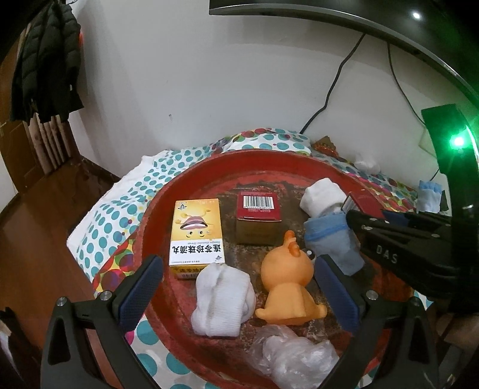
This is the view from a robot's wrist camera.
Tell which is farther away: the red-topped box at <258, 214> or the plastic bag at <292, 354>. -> the red-topped box
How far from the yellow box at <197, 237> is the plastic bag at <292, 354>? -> 13.1cm
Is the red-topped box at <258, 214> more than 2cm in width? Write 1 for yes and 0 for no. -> 1
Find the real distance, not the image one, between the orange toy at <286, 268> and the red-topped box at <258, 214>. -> 6.4cm
